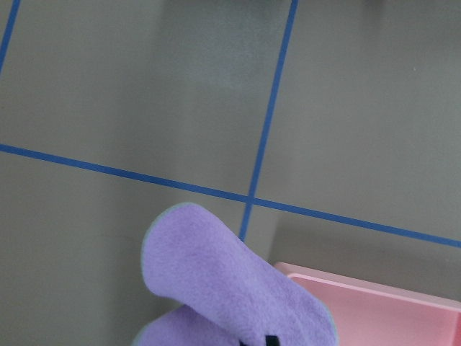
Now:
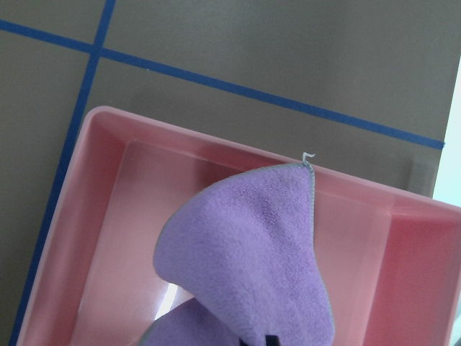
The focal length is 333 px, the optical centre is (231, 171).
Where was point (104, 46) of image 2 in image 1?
[255, 197]
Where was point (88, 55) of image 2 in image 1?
[244, 203]
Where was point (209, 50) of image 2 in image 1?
[327, 194]
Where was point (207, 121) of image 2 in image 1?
[329, 246]
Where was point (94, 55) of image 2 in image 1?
[248, 204]
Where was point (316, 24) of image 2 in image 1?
[402, 169]
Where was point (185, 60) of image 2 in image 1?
[311, 202]
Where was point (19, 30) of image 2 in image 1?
[197, 189]
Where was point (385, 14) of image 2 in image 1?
[452, 157]
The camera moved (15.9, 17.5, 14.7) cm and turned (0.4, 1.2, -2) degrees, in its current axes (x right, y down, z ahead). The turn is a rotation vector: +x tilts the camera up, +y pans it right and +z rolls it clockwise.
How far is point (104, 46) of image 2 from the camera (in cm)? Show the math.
In image 1: (255, 197)
Lens distortion: small
With the camera's turn undone = (255, 197) rotated by (-0.4, -1.2, 2) degrees = (247, 200)
Shift in y = 200 - 46 = 154 px
Pixels from centre = 200 - 171 = 29 px
Depth = (focal length * move down - pixels from centre * move ahead) / shift = (333 * 17.5 - 29 * 14.7) / 154 = (5827.5 - 426.3) / 154 = 5401.2 / 154 = 35.1 cm
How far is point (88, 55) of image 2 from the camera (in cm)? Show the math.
In image 1: (244, 203)
Lens distortion: small
With the camera's turn undone = (244, 203) rotated by (-0.4, -1.2, 2) degrees = (236, 206)
Shift in y = 206 - 55 = 151 px
Pixels from centre = 206 - 171 = 35 px
Depth = (focal length * move down - pixels from centre * move ahead) / shift = (333 * 17.5 - 35 * 14.7) / 151 = (5827.5 - 514.5) / 151 = 5313 / 151 = 35.2 cm
